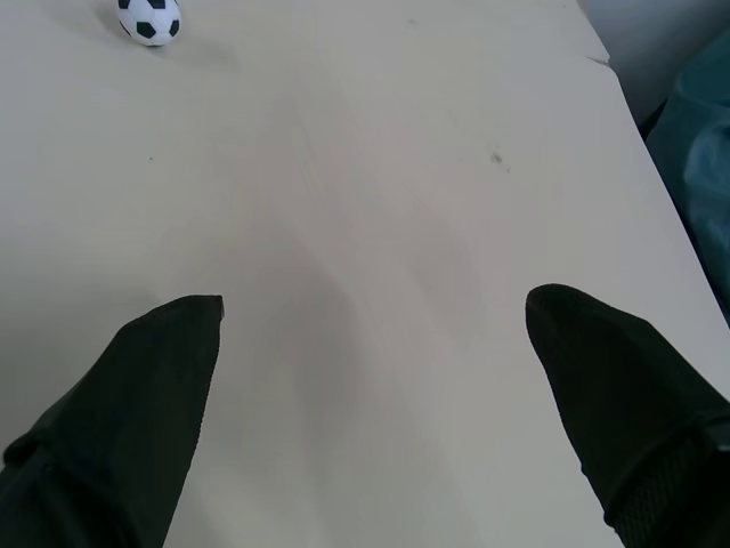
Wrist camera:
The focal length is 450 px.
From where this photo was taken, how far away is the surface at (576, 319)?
82 millimetres
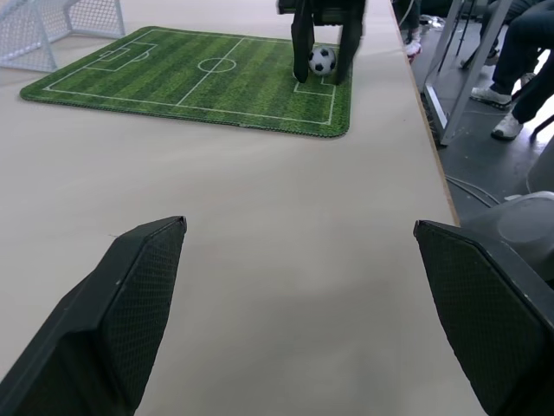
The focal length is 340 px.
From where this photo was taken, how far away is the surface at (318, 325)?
115 millimetres
